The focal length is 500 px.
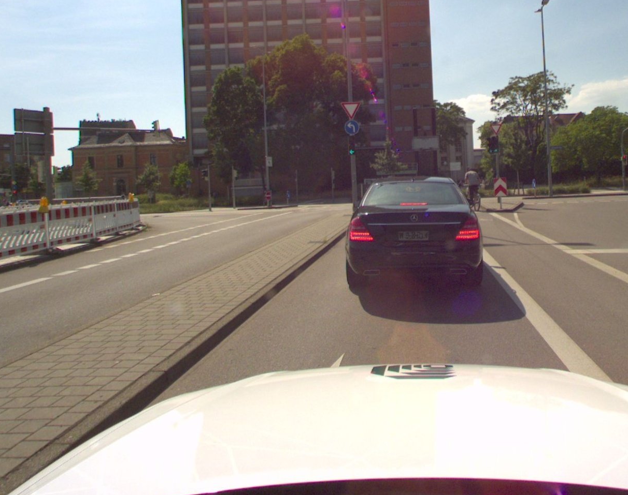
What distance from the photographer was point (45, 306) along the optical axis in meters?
7.54

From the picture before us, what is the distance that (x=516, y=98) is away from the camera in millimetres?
70262

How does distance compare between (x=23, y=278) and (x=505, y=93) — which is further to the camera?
(x=505, y=93)

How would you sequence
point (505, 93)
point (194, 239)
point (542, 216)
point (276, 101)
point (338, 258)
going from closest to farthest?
point (338, 258), point (194, 239), point (542, 216), point (276, 101), point (505, 93)

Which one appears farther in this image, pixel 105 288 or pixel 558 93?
pixel 558 93

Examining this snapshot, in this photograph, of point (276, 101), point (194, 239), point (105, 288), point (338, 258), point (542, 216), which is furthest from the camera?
point (276, 101)

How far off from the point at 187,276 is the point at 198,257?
2513 millimetres

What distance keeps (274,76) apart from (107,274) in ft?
194

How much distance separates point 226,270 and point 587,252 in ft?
21.2

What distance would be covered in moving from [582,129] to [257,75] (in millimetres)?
39862

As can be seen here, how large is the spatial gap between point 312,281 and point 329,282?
0.26 metres

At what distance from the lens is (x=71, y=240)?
14556 mm

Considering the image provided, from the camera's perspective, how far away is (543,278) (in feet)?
22.6

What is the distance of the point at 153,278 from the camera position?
9016 mm

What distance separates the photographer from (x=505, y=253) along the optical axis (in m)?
9.23

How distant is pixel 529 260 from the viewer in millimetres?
8461

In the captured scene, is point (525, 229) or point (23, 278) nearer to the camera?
point (23, 278)

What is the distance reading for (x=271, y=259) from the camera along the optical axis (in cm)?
912

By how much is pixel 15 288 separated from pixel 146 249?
4.65 m

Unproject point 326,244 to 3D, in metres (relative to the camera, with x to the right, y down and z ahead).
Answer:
(0.34, -0.08, 10.84)

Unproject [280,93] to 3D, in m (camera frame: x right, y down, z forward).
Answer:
(-3.66, -17.35, 57.06)

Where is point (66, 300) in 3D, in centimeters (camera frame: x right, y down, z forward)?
(-325, 64, 773)

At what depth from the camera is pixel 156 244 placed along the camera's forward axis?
1459cm
